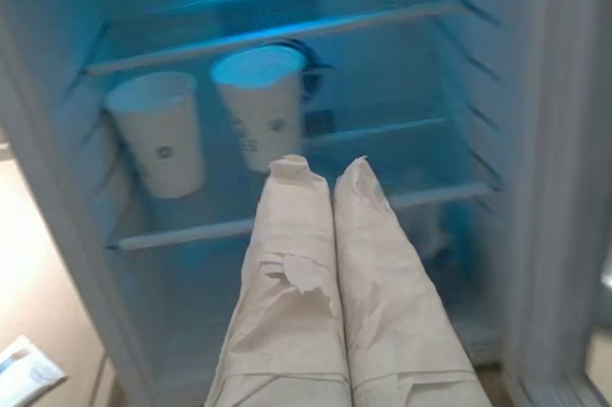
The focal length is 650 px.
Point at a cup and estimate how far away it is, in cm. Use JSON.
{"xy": [153, 100], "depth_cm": 51.8}
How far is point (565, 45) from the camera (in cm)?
35.0
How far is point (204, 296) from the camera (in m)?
0.683
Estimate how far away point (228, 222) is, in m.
0.519
